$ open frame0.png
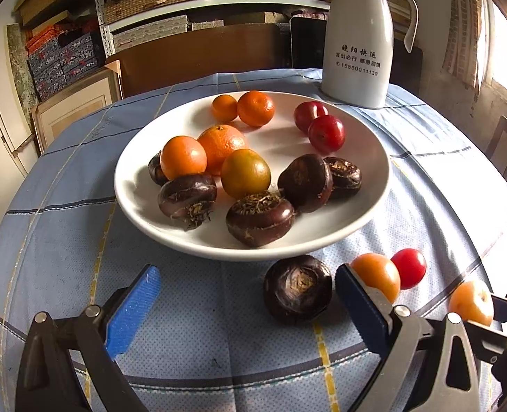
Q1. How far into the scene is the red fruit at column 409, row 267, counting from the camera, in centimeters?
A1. About 10.7 cm

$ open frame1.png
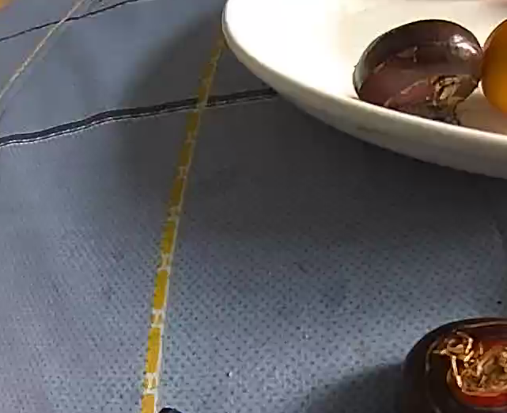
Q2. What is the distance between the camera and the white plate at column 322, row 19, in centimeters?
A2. About 23.2 cm

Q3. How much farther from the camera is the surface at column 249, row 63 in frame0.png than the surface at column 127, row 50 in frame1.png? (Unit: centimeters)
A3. 62.5 cm

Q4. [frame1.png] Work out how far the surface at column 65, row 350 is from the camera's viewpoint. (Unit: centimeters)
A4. About 14.4 cm

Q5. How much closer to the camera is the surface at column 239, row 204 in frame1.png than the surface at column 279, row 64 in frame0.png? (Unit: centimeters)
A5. 76.3 cm

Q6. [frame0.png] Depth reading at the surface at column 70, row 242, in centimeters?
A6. About 15.0 cm

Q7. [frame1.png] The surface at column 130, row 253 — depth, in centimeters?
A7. About 16.4 cm

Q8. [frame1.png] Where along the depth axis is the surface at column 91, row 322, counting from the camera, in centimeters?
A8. About 14.9 cm

